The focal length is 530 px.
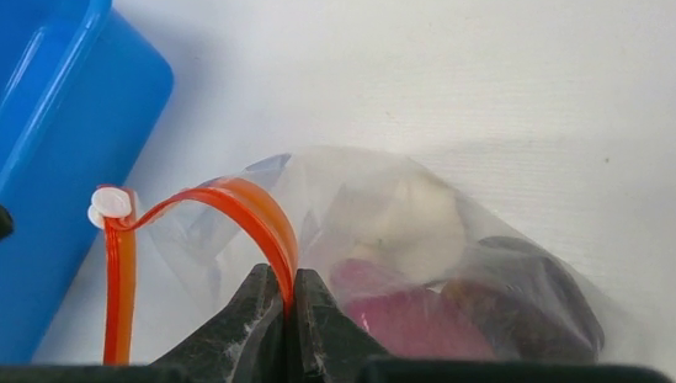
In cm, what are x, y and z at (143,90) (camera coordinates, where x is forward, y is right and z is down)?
(45.6, -17.1, -8.8)

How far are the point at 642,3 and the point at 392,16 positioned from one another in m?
0.165

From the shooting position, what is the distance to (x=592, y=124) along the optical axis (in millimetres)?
344

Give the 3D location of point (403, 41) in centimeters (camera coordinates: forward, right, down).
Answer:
(41.3, 4.8, -11.3)

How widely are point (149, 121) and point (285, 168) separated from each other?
15.4 centimetres

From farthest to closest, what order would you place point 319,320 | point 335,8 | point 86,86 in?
point 335,8 → point 86,86 → point 319,320

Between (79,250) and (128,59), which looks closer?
(128,59)

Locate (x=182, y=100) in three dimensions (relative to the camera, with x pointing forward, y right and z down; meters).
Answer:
(0.485, -0.144, -0.084)

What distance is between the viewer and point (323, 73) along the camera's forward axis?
0.433 meters

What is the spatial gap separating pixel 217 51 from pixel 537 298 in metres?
0.341

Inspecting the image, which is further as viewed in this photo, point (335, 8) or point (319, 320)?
point (335, 8)

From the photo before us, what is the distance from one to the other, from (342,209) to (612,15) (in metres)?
0.214

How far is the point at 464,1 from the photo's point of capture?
1.317 feet

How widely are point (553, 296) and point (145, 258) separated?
321 mm

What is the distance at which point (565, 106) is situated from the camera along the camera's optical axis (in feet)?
1.156

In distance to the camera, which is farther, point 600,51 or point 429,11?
point 429,11

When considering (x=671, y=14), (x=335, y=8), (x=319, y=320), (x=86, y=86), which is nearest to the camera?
(x=319, y=320)

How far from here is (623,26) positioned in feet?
1.159

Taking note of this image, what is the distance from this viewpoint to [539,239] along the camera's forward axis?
1.101 feet

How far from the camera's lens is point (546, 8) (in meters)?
0.376

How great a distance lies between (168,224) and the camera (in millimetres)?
446

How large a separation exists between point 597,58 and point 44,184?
0.403 meters

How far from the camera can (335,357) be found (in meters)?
0.084
